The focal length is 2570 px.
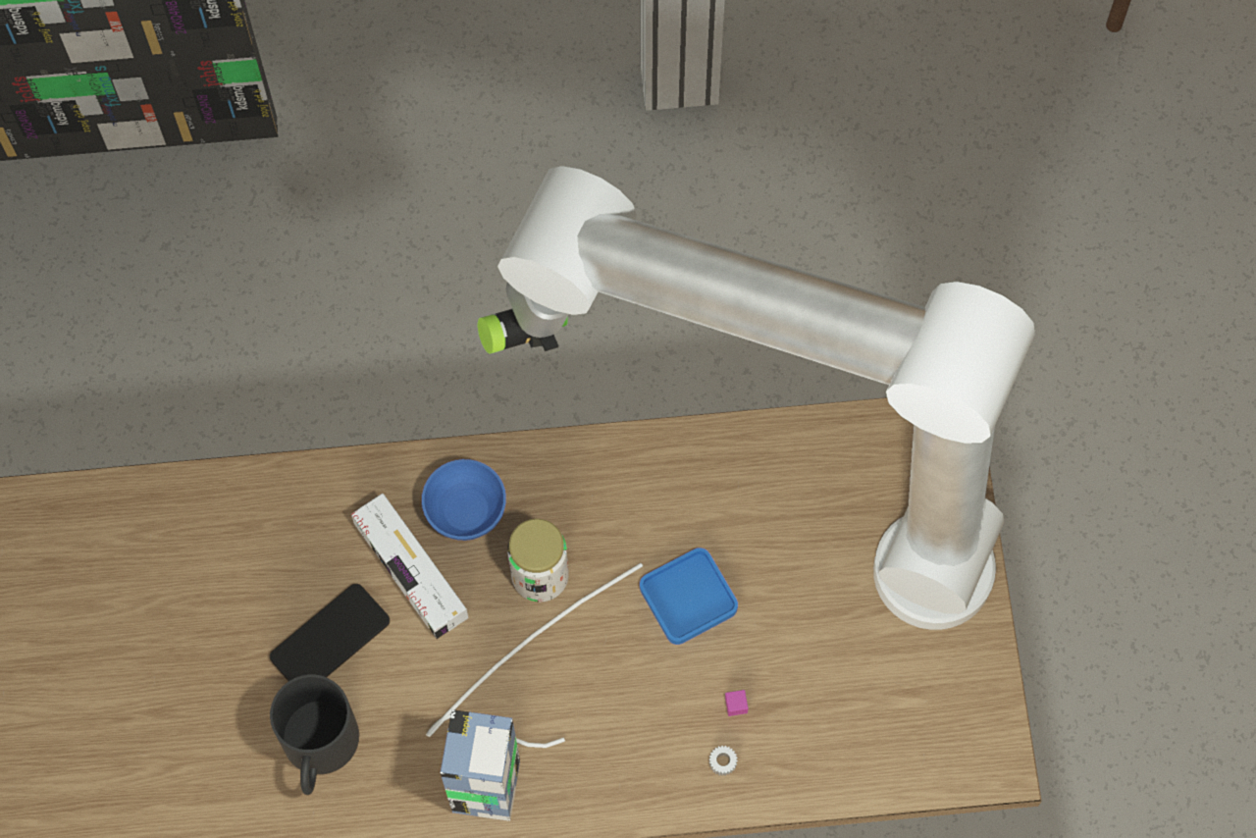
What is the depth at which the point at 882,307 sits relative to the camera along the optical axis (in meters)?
2.546

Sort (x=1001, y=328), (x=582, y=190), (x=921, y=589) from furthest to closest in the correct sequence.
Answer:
(x=921, y=589) > (x=582, y=190) > (x=1001, y=328)

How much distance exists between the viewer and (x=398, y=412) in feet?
13.618

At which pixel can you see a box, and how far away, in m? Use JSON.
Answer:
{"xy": [481, 764], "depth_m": 2.815}

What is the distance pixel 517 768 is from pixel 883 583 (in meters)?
0.487

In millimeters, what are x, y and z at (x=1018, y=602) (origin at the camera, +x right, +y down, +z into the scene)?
(613, 287, 4029)

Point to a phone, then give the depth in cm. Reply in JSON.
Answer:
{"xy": [331, 635], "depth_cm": 306.7}

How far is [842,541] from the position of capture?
311.6cm

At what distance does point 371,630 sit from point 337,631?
41mm

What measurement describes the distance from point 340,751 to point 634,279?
2.254ft

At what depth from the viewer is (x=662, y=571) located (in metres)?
3.096

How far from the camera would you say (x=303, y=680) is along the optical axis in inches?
116.31

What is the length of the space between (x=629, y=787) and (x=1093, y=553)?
4.268ft

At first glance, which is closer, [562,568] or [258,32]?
[562,568]

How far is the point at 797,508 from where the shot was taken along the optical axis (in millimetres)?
3132

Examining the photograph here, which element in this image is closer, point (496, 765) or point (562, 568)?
point (496, 765)

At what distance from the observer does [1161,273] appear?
423.5 cm

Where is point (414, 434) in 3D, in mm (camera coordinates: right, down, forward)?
(-344, 25, 4137)

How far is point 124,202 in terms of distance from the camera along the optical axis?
4291 millimetres
